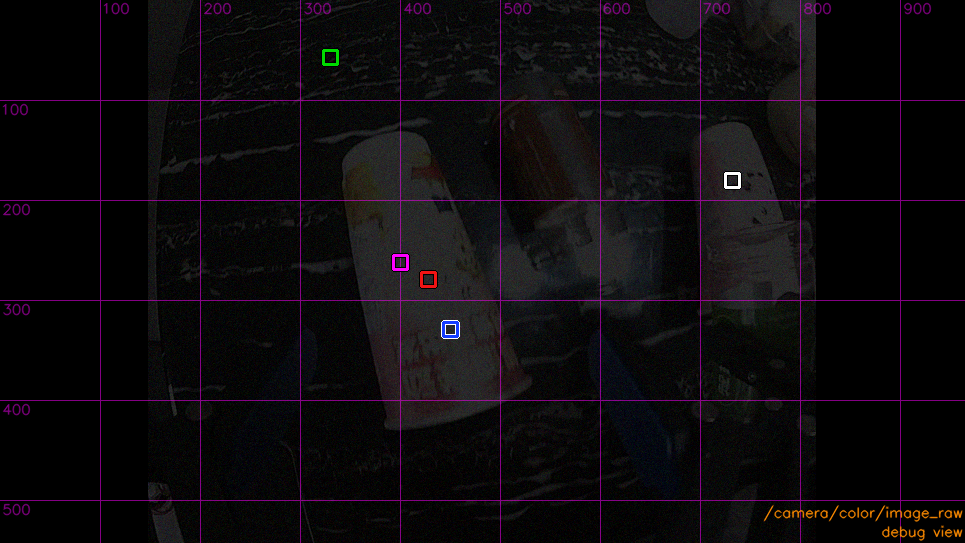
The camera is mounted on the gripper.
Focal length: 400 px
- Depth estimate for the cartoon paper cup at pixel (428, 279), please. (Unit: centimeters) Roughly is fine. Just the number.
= 21
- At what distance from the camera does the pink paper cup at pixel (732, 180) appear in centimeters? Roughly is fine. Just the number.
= 25
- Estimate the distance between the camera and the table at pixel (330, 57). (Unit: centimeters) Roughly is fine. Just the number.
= 29
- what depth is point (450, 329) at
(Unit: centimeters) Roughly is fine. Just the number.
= 20
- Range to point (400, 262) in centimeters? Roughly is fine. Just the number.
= 21
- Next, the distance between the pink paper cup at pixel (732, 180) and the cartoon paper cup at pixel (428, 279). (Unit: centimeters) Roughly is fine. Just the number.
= 23
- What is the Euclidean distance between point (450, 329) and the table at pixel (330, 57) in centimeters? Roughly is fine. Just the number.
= 26
